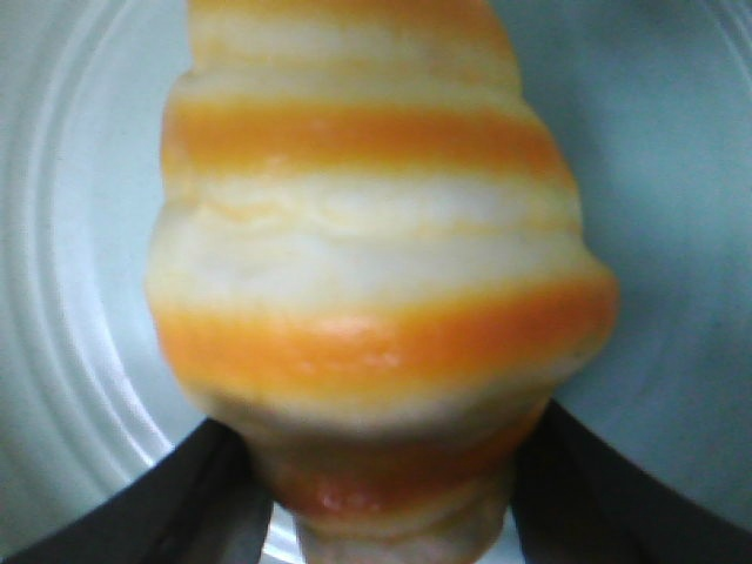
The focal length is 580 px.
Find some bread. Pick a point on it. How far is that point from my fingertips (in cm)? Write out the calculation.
Where the fingertips would meet: pixel (387, 427), depth ≈ 11.7 cm
Bread: pixel (377, 287), depth ≈ 7.3 cm
Ahead = object depth - fingertip depth = 7.3 - 11.7 = -4.4 cm
Right of the fingertips ≈ -0.2 cm
Down from the fingertips ≈ -3.0 cm
Straight-line distance = sqrt(ahead^2 + right^2 + down^2) = sqrt((-4.4)^2 + (-0.2)^2 + (-3.0)^2) = 5.3 cm
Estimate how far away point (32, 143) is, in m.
0.12
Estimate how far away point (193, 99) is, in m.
0.08
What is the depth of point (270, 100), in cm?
7.8
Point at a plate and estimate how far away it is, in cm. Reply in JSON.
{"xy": [638, 82], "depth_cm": 11.8}
